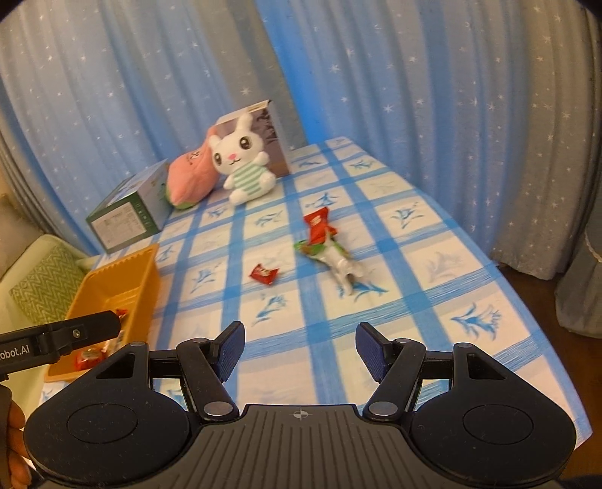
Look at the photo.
Give me the range from the camera to the small red candy at 264,273.

About 15.9in

Between pixel 441,242 and pixel 529,175, how much farther out is the latter?

About 16.7in

Do you think pixel 194,398 or the larger red packet at 319,224 is closer to the camera?

Pixel 194,398

Depth estimate for pixel 334,444, please.

About 1.8in

